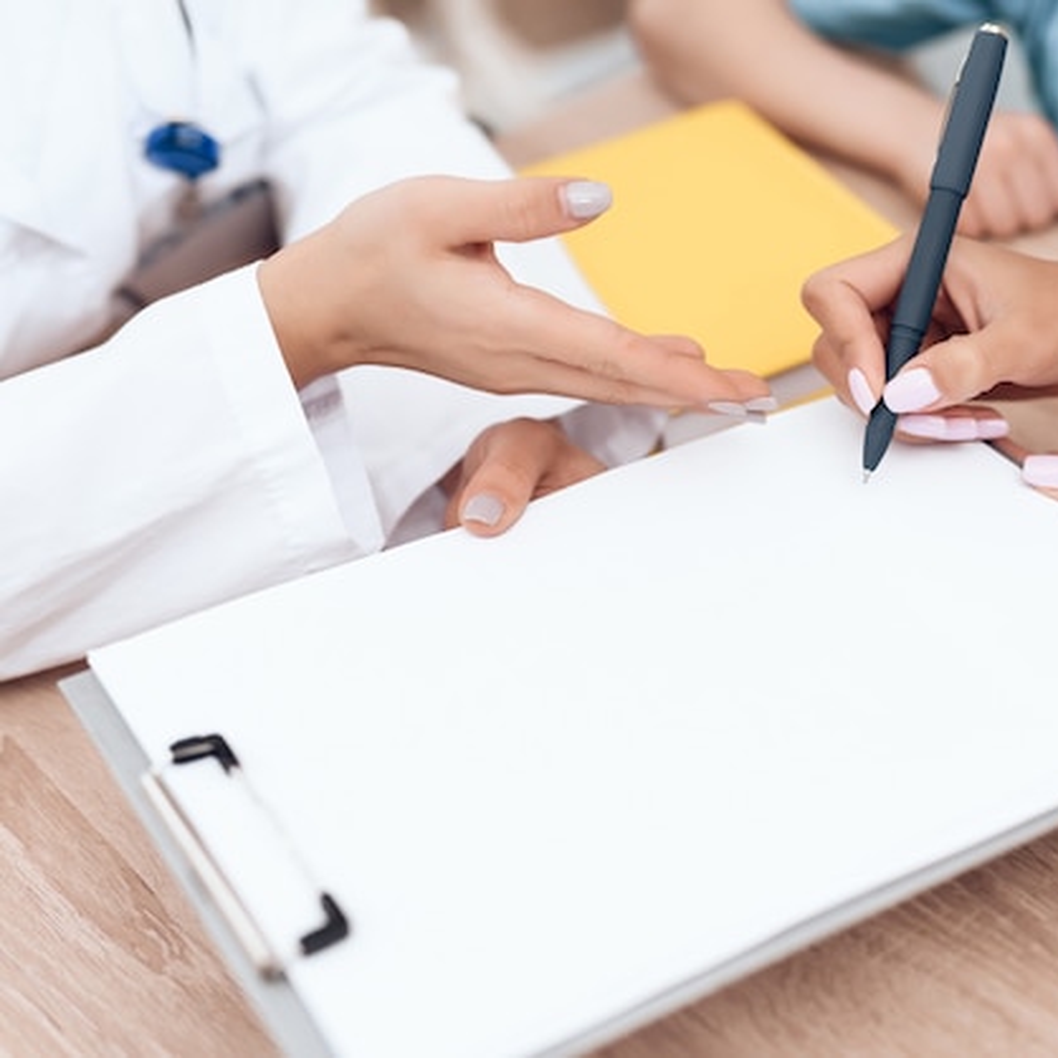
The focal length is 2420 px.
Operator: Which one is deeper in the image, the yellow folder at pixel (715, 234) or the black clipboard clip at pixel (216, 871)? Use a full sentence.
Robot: Checking the black clipboard clip at pixel (216, 871) against the yellow folder at pixel (715, 234), the farther from the camera turns out to be the yellow folder.
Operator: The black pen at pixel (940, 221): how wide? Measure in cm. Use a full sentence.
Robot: The span of the black pen at pixel (940, 221) from edge to edge is 1.0 cm.
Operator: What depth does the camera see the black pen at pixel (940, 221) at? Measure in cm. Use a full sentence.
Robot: The black pen at pixel (940, 221) lies at roughly 77.1 cm from the camera.
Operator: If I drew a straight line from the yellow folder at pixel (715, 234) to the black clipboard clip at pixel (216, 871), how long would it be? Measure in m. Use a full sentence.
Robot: Going straight from the yellow folder at pixel (715, 234) to the black clipboard clip at pixel (216, 871) covers 0.414 m.
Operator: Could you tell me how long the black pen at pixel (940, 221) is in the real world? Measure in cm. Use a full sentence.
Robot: From one end to the other, the black pen at pixel (940, 221) is roughly 14.9 cm.
